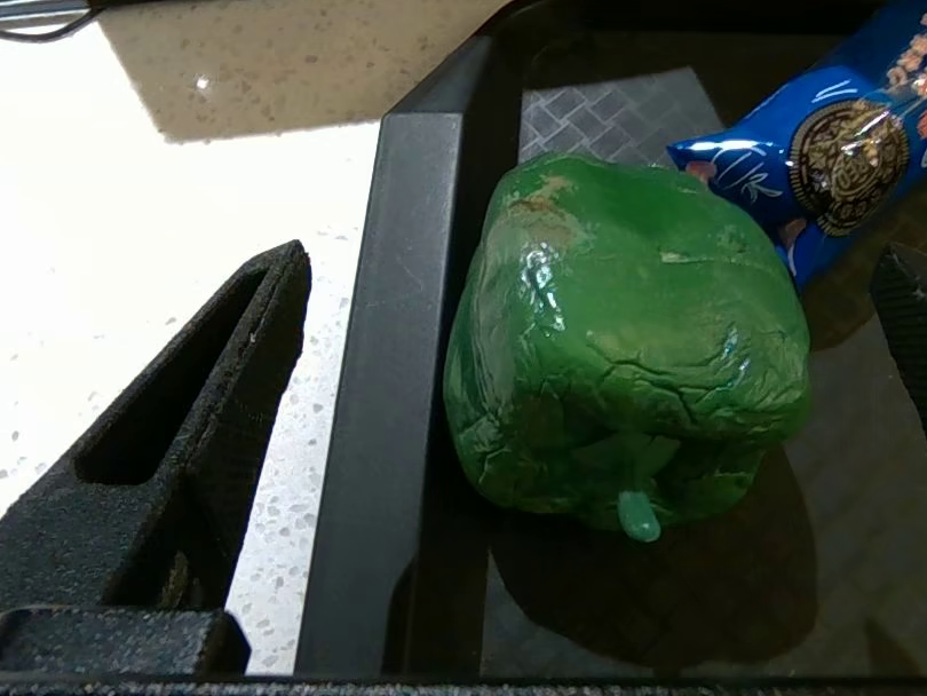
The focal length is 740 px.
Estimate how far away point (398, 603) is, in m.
0.171
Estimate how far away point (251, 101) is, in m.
0.267
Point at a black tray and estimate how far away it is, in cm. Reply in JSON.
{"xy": [395, 330], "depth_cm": 19.7}
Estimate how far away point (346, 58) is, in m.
0.274
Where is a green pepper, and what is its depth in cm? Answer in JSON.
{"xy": [624, 350], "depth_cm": 14.2}
